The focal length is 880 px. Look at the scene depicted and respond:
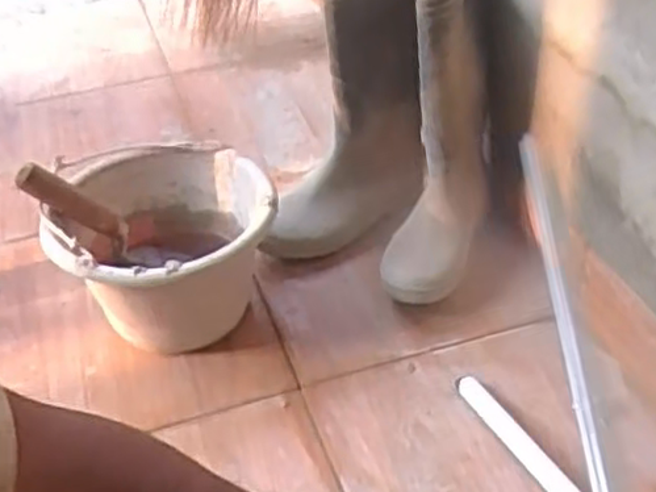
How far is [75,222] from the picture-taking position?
3.255ft

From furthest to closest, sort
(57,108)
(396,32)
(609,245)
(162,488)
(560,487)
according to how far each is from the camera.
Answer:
(57,108) → (396,32) → (609,245) → (560,487) → (162,488)

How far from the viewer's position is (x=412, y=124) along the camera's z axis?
1066mm

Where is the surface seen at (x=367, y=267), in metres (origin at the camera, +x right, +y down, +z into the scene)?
(0.049, 0.027, 1.082)

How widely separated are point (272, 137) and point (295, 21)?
439 millimetres

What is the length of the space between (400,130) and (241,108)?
490 millimetres

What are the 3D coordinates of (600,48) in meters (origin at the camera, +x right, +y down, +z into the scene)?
(0.266, -0.194, 0.856)

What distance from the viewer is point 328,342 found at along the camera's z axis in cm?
99.6

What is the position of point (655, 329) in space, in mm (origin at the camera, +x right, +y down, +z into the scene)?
(328, 84, 876)

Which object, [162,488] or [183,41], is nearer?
[162,488]

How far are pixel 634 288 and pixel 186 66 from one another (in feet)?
3.36

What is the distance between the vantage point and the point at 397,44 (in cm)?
102.3

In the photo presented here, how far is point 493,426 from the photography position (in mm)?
886

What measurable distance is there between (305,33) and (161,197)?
0.67 m

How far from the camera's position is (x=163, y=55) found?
5.362ft

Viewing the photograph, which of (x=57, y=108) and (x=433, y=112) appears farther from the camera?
(x=57, y=108)

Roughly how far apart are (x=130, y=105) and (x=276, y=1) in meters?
0.52

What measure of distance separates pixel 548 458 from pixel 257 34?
3.460 feet

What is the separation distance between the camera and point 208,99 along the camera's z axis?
4.979 feet

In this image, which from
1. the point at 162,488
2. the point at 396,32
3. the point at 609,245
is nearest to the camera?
the point at 162,488

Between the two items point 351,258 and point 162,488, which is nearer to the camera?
point 162,488

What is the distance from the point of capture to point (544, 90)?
95.6cm

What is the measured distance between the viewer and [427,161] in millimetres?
1068
